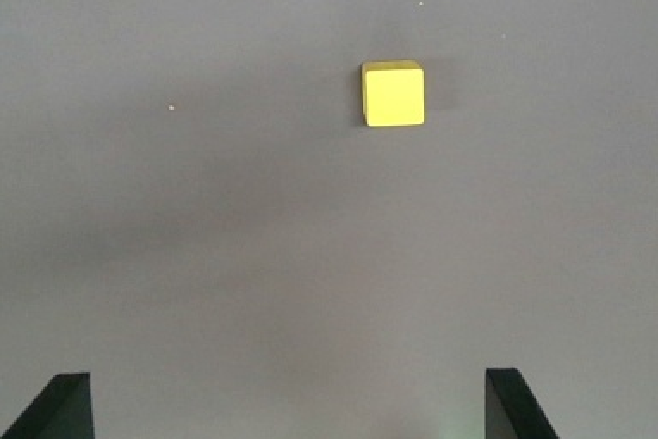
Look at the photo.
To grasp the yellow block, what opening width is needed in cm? Looks like 5.0 cm.
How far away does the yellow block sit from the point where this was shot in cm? About 56.8 cm from the camera.
